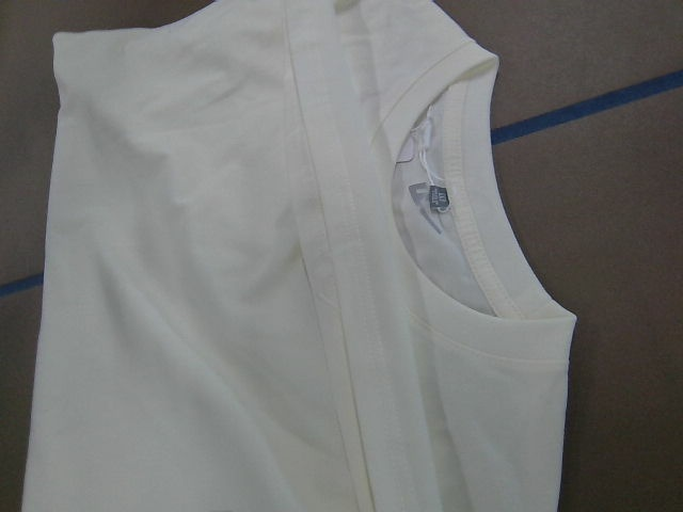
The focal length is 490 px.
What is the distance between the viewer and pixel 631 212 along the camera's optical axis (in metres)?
0.26

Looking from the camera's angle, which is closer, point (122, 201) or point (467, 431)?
point (467, 431)

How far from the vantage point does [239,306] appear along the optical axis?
317 millimetres

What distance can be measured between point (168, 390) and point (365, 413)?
0.13m

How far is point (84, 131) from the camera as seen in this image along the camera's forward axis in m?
0.42

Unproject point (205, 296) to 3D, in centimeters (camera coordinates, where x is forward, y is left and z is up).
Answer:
(32.9, 9.1, -2.8)

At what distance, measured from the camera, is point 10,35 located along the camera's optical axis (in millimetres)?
520

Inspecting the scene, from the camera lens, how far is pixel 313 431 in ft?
0.90

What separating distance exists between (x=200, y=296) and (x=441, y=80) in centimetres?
21.3

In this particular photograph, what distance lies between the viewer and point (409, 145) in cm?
31.2

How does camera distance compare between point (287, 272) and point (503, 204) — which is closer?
point (503, 204)

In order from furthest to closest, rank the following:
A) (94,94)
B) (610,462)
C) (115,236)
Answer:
(94,94)
(115,236)
(610,462)

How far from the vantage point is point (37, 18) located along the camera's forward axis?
512 millimetres

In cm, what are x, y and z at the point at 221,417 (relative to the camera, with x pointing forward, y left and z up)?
(29.6, 7.3, -9.8)

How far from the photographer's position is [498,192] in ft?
0.93

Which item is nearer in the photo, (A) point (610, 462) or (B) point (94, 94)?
(A) point (610, 462)

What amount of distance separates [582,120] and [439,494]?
21.7cm

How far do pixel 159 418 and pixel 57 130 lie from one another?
27.5cm

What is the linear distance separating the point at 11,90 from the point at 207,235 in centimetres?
31.2

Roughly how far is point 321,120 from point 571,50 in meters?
0.16

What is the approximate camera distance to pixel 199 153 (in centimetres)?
37.2

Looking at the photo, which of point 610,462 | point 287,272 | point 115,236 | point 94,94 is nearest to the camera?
point 610,462

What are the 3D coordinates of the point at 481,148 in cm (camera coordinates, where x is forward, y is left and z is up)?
(29.5, -8.3, 6.3)
